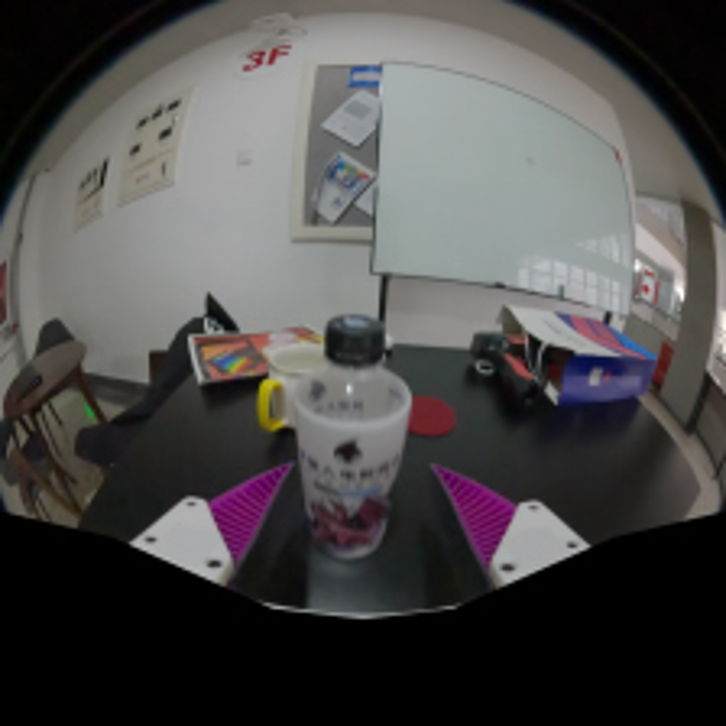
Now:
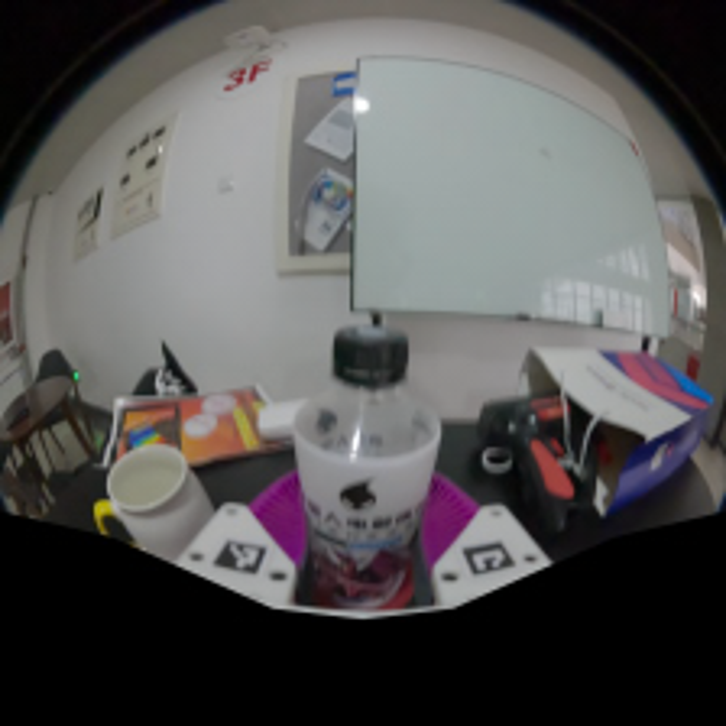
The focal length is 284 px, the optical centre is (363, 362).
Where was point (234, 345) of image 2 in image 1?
[247, 302]
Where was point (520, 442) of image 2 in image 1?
[499, 356]
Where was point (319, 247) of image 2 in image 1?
[330, 220]
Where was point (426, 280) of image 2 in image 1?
[428, 253]
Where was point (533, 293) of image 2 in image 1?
[508, 268]
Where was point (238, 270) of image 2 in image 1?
[253, 236]
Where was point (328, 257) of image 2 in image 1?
[338, 228]
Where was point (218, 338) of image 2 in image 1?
[231, 297]
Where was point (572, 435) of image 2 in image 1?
[531, 356]
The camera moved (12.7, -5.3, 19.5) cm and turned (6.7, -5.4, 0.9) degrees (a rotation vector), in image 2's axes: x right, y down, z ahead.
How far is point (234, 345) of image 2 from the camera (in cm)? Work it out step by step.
Same point in image 1: (247, 302)
Lens distortion: too large to triangulate
Depth by eye: about 119.5 cm
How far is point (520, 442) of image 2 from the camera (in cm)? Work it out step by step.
Same point in image 1: (499, 356)
Lens distortion: too large to triangulate
Depth by eye: about 27.6 cm
